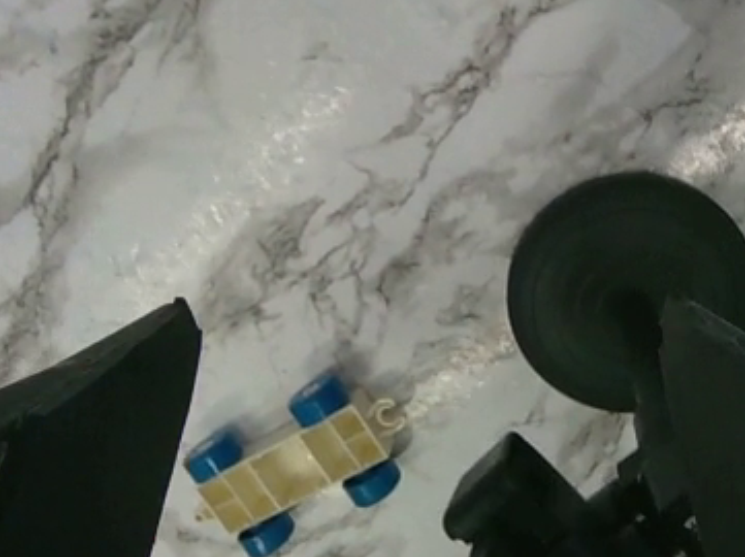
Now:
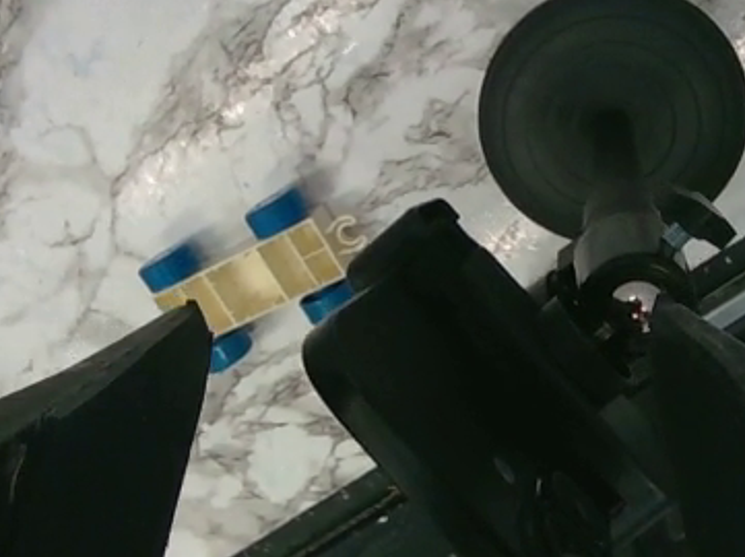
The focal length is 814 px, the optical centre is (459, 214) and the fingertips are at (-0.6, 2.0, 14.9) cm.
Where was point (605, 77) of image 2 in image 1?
[624, 260]
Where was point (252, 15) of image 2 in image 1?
[289, 216]
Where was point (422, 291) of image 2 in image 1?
[513, 531]
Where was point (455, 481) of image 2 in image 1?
out of view
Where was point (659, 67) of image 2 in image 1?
[674, 248]
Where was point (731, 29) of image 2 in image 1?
[735, 211]
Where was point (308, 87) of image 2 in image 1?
[343, 279]
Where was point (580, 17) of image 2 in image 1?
[599, 207]
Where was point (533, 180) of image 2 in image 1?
[563, 358]
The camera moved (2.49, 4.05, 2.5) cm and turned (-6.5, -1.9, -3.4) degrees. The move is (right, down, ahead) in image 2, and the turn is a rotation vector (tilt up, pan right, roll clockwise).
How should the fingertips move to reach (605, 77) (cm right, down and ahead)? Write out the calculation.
Match in image 1: (624, 260)
Lens distortion: small
Corrected for the turn = (624, 260) rotated by (6.5, 1.9, 3.4) degrees = (652, 178)
Parallax in y = 178 − 77 = 101 px
Pixels from centre = 178 − 214 = -36 px
Depth = (focal length × move down − pixels from centre × move ahead) ÷ parallax = (814 × 4.05 − (-36) × 2.5) ÷ 101 = (3296.7 − (-90)) ÷ 101 = 3386.7 ÷ 101 = 33.5 cm
Right of the camera = (x − centre x) × depth ÷ focal length = (605 − 459) × 33.5 ÷ 814 = 6.0 cm
Down from the camera = (y − centre y) × depth ÷ focal length = (77 − 214) × 33.5 ÷ 814 = -5.6 cm
Offset = (right, down, depth) − fingertips = (6.0, -5.6, 33.5) − (-0.6, 2.0, 14.9) = (6.6, -7.6, 18.6) cm
Between the fingers? no
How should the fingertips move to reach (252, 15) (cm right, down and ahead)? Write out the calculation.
Match in image 1: (289, 216)
Lens distortion: small
Corrected for the turn = (289, 216) rotated by (6.5, 1.9, 3.4) degrees = (319, 114)
Parallax in y = 114 − 15 = 99 px
Pixels from centre = 114 − 214 = -100 px
Depth = (focal length × move down − pixels from centre × move ahead) ÷ parallax = (814 × 4.05 − (-100) × 2.5) ÷ 99 = (3296.7 − (-250)) ÷ 99 = 3546.7 ÷ 99 = 35.8 cm
Right of the camera = (x − centre x) × depth ÷ focal length = (252 − 459) × 35.8 ÷ 814 = -9.1 cm
Down from the camera = (y − centre y) × depth ÷ focal length = (15 − 214) × 35.8 ÷ 814 = -8.8 cm
Offset = (right, down, depth) − fingertips = (-9.1, -8.8, 35.8) − (-0.6, 2.0, 14.9) = (-8.5, -10.8, 20.9) cm
Between the fingers? no
